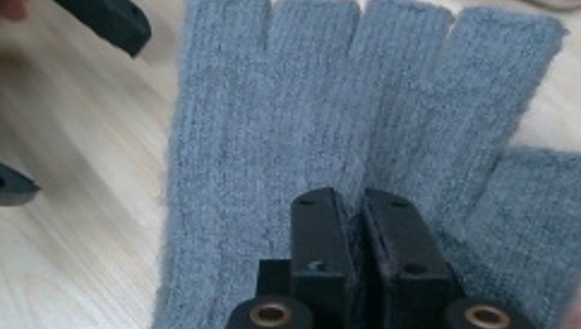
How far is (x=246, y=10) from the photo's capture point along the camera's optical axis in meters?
0.145

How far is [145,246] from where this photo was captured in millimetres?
199

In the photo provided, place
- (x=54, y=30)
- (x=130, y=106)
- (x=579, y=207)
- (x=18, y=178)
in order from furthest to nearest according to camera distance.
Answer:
(x=54, y=30)
(x=130, y=106)
(x=18, y=178)
(x=579, y=207)

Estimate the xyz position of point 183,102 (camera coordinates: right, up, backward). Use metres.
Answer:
(-0.027, 0.016, -0.135)

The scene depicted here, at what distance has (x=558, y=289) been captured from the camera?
0.305 ft

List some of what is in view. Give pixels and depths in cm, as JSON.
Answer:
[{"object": "grey knit glove", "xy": [366, 97], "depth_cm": 12.1}]

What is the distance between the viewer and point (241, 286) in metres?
0.102

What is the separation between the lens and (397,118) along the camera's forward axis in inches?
4.64

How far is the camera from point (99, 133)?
9.18 inches

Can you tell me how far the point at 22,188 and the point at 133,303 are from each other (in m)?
0.055

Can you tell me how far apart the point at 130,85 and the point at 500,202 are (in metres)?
0.187

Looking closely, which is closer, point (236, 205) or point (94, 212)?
point (236, 205)

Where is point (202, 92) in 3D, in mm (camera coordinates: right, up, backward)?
(-22, 18, -134)

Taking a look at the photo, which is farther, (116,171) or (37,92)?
(37,92)

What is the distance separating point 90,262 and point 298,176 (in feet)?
0.402

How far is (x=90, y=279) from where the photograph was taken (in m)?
0.196

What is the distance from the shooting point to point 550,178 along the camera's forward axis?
104mm
